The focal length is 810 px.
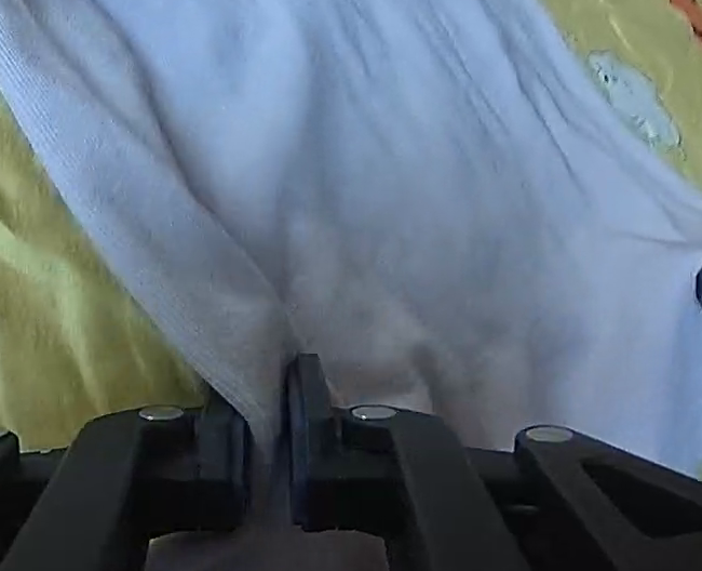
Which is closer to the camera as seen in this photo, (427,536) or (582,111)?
(427,536)

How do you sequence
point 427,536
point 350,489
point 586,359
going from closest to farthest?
point 427,536 < point 350,489 < point 586,359

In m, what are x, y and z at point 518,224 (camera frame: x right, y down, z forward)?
(0.053, -0.018, 0.253)

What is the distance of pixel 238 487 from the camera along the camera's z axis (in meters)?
0.10

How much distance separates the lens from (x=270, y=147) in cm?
20.0

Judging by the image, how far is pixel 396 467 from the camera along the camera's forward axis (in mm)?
96

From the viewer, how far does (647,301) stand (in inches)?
10.38

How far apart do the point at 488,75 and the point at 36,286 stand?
202mm

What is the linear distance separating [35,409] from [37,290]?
0.02 m

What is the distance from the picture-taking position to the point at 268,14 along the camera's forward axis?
22.9 centimetres

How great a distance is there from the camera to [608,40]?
42.7 cm

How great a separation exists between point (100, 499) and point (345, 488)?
3.3cm

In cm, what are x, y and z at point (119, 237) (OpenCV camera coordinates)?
(-4.1, -0.8, 14.1)

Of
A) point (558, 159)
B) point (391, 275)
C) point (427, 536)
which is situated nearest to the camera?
point (427, 536)

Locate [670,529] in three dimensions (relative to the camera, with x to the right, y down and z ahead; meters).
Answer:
(0.034, 0.027, 0.080)

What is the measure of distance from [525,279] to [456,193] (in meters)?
0.03

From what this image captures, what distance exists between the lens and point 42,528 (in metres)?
0.07

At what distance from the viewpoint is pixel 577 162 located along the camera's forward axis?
0.30 metres

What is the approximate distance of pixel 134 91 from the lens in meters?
0.18

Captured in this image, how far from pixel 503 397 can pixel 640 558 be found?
0.465ft

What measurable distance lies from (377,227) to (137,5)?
0.282 feet

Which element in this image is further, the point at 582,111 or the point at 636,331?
the point at 582,111
